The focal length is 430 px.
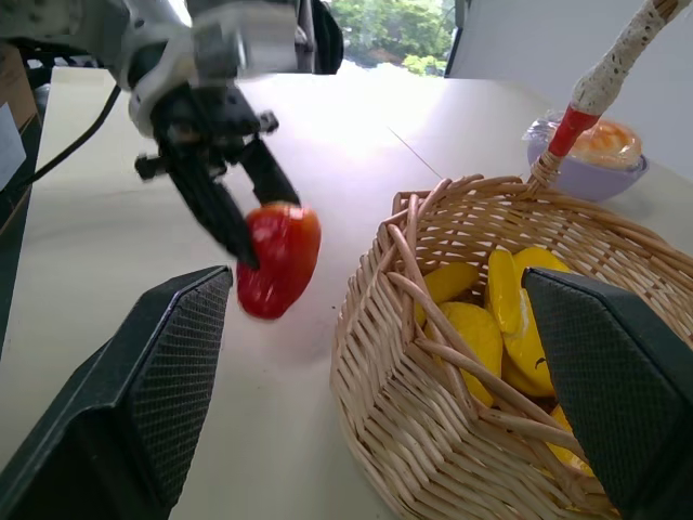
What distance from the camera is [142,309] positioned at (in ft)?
0.230

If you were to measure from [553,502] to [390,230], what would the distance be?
0.116m

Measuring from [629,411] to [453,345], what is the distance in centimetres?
8.0

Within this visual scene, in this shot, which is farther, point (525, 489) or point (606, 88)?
point (606, 88)

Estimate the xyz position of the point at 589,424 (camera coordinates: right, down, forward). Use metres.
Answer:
(0.044, 0.029, 0.075)

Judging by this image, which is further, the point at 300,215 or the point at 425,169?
the point at 425,169

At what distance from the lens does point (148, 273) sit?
29.2 centimetres

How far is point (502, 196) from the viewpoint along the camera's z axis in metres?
0.267

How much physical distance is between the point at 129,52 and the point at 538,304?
0.239 metres

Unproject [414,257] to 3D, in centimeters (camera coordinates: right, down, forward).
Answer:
(3.0, -0.1, 17.6)

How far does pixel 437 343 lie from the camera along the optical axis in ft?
0.477

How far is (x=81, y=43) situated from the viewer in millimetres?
235

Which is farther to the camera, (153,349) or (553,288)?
(553,288)

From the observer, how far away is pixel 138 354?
0.200ft

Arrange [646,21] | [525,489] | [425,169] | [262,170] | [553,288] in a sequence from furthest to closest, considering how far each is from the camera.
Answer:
1. [425,169]
2. [262,170]
3. [646,21]
4. [525,489]
5. [553,288]

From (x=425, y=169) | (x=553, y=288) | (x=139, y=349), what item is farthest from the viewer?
(x=425, y=169)

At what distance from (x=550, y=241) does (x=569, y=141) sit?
0.068 meters

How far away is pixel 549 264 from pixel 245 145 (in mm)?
199

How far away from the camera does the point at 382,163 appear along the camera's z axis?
1.625ft

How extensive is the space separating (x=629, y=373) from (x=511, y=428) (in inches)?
2.91

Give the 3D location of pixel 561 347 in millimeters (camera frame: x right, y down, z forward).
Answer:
(44, 18, 85)

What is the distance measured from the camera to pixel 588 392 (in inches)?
2.97

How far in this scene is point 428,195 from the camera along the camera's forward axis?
234 millimetres
